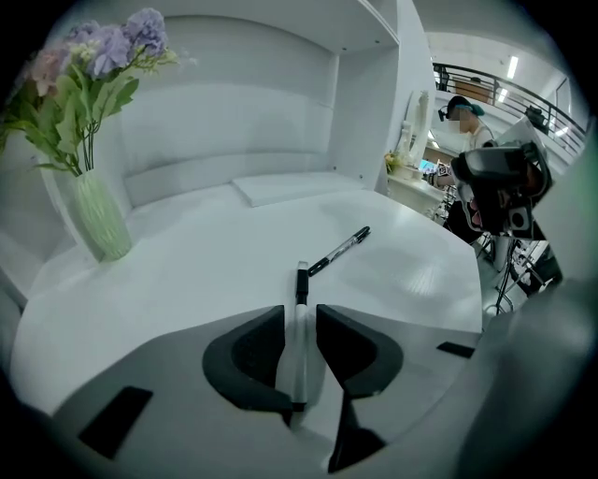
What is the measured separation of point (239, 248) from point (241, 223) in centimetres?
6.2

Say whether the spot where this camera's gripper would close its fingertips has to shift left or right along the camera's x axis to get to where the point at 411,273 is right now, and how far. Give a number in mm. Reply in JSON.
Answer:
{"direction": "right", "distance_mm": 148}

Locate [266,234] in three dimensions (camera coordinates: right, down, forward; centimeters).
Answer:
(-4.5, -0.6, 20.1)

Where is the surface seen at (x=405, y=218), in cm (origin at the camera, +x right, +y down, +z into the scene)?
(27.3, -5.0, 30.3)

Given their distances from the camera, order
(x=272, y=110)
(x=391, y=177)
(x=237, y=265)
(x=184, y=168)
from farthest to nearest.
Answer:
(x=391, y=177) → (x=272, y=110) → (x=184, y=168) → (x=237, y=265)

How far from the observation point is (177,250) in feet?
0.518

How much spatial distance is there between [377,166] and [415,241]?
1.055 feet

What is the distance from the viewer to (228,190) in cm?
33.7

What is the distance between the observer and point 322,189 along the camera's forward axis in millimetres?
363

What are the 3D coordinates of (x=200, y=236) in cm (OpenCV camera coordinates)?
(-14.3, -0.3, 18.5)

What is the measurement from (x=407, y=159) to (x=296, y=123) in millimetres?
1154

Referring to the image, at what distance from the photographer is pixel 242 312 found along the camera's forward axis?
0.111 m

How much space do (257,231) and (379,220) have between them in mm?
245

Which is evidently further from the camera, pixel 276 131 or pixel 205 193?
pixel 276 131

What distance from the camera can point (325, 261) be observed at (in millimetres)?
159

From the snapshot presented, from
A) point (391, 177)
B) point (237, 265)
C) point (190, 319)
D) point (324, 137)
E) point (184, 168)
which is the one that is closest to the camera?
point (190, 319)

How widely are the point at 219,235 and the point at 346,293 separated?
0.603 feet

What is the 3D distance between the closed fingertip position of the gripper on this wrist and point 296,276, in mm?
41

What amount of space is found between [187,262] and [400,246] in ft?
1.029

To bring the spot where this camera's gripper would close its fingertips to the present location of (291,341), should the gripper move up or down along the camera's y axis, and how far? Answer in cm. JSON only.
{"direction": "down", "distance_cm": 3.0}

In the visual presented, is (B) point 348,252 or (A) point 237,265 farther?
(B) point 348,252

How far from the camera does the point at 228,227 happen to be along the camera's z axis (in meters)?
0.207

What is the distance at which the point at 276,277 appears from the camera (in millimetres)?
145

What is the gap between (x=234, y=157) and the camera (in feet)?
1.199

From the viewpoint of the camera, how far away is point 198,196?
299 mm

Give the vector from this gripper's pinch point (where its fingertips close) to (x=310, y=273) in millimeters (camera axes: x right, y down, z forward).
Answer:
(6, -16, 38)

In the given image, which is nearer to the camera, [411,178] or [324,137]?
[324,137]
